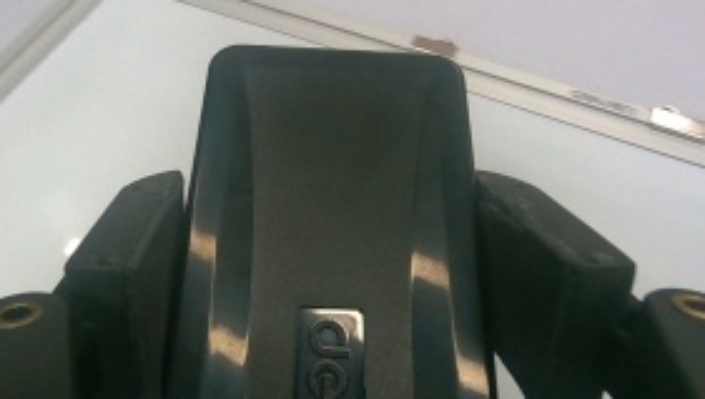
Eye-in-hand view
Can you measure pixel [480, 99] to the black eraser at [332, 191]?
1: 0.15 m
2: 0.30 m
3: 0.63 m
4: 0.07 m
1

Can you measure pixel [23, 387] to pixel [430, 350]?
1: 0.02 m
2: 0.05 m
2

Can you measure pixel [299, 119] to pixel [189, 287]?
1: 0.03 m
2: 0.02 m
1

